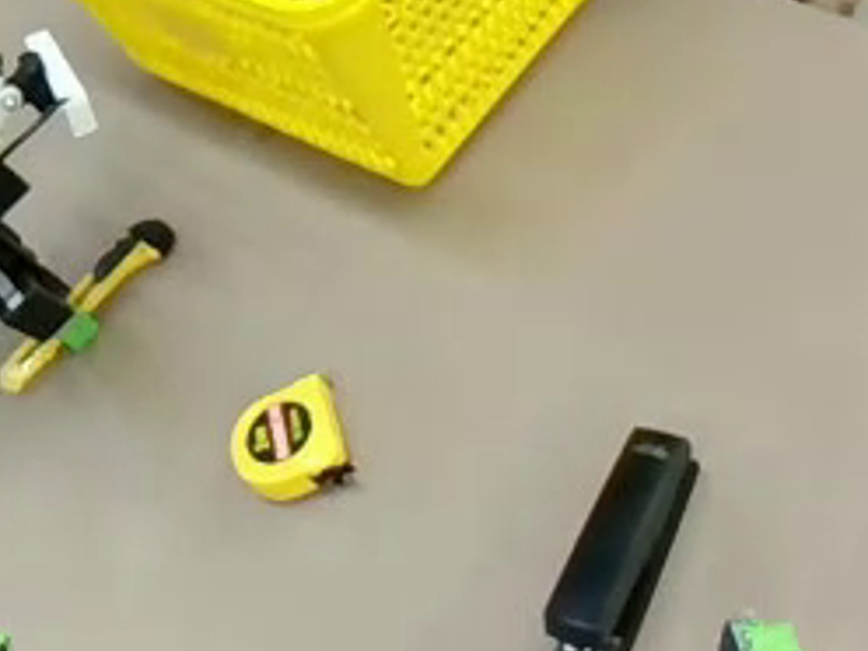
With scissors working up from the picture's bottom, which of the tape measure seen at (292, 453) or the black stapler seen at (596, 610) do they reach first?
The black stapler.
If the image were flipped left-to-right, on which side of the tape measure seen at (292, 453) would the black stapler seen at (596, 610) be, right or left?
Left.
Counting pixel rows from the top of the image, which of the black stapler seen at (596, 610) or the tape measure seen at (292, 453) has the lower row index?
The tape measure.
